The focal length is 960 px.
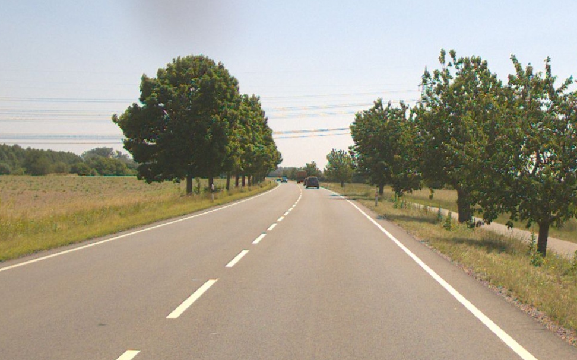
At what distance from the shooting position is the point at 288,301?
12.1m

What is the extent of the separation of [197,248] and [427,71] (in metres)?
21.7

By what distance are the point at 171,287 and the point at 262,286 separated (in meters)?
1.28

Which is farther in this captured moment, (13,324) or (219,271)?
(219,271)

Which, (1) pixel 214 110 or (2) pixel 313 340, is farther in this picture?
(1) pixel 214 110

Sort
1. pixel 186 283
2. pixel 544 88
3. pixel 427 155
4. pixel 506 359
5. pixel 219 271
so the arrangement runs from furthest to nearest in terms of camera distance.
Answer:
1. pixel 427 155
2. pixel 544 88
3. pixel 219 271
4. pixel 186 283
5. pixel 506 359

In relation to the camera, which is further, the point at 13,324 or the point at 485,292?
the point at 485,292

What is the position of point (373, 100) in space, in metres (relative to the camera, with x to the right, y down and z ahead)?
(6.80, -6.06, 76.33)

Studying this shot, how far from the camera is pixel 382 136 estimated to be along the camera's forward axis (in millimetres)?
73955

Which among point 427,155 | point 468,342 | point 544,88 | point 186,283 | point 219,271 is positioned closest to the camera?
point 468,342

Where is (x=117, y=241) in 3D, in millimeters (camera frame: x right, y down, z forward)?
(-3916, 1361, 22422)

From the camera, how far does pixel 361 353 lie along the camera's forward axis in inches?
331

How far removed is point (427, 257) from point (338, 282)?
515 cm

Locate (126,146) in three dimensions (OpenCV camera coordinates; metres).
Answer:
(-11.48, -2.25, 68.91)

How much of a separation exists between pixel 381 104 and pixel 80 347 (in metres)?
68.1

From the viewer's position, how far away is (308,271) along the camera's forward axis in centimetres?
1565

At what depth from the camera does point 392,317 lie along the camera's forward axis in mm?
10744

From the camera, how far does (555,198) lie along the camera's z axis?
78.9 feet

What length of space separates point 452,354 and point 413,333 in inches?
54.3

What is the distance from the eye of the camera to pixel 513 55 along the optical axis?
27009 mm

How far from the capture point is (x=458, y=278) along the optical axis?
14.9m

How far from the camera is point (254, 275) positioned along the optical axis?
49.6ft

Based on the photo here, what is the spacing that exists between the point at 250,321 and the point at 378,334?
5.07 ft
